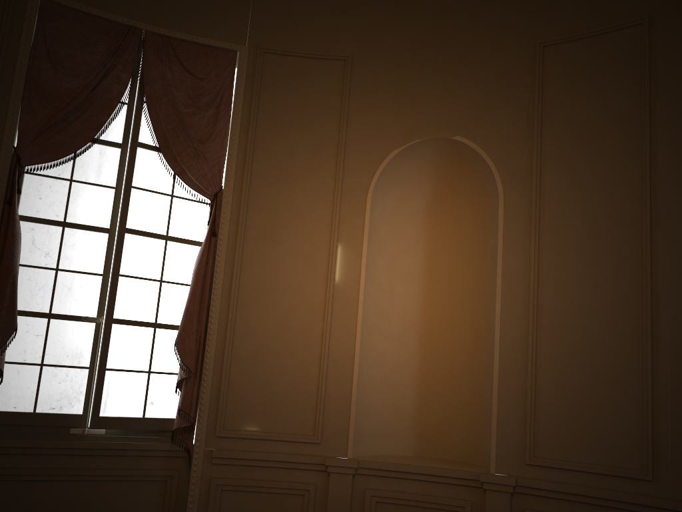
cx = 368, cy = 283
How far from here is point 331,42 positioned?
4435 millimetres

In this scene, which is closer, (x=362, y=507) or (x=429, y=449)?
(x=362, y=507)

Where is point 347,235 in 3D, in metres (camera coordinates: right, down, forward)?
(-0.14, -0.34, 4.18)

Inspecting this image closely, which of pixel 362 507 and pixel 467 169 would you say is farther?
pixel 467 169

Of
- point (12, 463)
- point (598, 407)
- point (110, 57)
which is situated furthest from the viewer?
point (110, 57)

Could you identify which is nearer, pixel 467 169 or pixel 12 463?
pixel 12 463

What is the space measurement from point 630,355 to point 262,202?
2604 millimetres

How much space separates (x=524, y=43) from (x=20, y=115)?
133 inches

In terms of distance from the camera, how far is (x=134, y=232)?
4.06 metres

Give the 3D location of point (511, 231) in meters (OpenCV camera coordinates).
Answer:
(0.95, -0.35, 3.92)

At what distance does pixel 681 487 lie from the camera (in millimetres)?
3166

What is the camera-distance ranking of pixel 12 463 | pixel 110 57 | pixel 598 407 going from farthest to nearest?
pixel 110 57 > pixel 12 463 > pixel 598 407

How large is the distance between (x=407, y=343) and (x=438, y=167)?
53.0 inches

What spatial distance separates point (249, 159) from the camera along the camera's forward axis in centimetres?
422

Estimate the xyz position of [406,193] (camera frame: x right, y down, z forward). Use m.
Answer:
(0.29, -0.69, 4.52)

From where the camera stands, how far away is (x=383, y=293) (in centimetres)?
436

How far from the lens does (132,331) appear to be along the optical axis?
3998 millimetres

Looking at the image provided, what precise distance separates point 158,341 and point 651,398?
10.3 ft

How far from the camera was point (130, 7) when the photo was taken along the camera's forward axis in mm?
4138

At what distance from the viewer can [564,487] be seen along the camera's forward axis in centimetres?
346

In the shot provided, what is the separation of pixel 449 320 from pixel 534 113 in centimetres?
157

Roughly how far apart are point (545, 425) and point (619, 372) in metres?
0.54

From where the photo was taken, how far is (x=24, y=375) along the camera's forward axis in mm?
3793
